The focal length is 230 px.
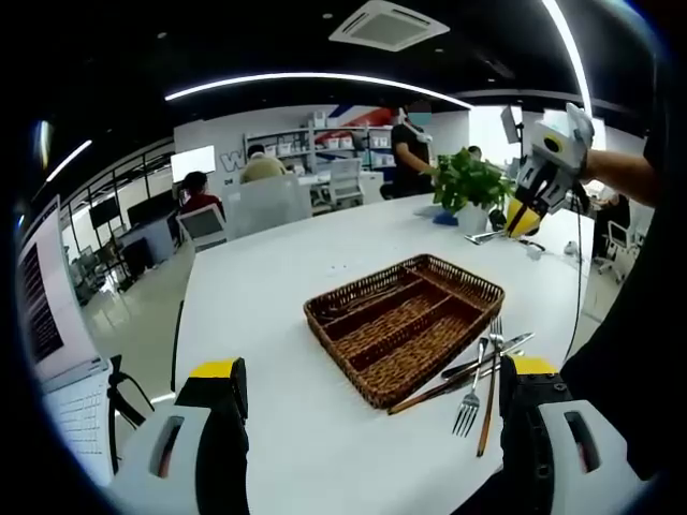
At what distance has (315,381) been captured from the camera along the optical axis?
1.059 ft

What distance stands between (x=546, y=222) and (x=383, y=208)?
998mm

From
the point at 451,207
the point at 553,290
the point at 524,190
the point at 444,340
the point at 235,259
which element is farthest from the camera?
the point at 451,207

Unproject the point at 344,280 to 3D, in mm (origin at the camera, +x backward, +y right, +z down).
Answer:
(-597, -51, 42)

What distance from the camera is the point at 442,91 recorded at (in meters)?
4.420

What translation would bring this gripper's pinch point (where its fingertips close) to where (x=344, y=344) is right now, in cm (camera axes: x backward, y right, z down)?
(-26.5, -3.2, 9.4)

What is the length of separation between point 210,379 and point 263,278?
1.972 feet

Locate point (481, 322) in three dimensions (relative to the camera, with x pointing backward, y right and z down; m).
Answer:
(-0.359, 0.211, 0.104)

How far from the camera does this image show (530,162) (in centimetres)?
22.2

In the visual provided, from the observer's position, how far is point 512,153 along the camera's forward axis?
13.687 feet

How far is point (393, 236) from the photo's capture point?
0.859 m

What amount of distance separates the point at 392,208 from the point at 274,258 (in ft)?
2.433

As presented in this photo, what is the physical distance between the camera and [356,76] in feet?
11.843

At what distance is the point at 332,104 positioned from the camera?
501.9 centimetres

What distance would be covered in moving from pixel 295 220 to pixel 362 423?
1.110 m

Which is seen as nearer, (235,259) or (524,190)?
(524,190)

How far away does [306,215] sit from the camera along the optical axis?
3.992 feet

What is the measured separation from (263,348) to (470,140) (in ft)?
21.787

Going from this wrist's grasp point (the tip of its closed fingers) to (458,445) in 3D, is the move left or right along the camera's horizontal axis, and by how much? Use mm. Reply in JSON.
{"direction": "right", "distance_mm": 126}

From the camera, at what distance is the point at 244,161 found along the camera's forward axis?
4858 millimetres

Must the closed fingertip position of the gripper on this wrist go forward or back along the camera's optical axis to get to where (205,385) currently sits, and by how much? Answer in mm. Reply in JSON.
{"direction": "back", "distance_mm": 54}

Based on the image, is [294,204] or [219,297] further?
[294,204]

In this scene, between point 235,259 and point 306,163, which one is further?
point 306,163

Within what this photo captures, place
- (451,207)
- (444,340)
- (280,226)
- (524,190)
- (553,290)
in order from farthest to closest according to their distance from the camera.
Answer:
1. (280,226)
2. (451,207)
3. (553,290)
4. (444,340)
5. (524,190)

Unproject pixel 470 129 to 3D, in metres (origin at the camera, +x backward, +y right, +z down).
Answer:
(-4.915, 2.943, -3.713)

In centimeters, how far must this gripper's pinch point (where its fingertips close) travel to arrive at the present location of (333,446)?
21.3

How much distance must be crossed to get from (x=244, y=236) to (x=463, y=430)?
3.895 feet
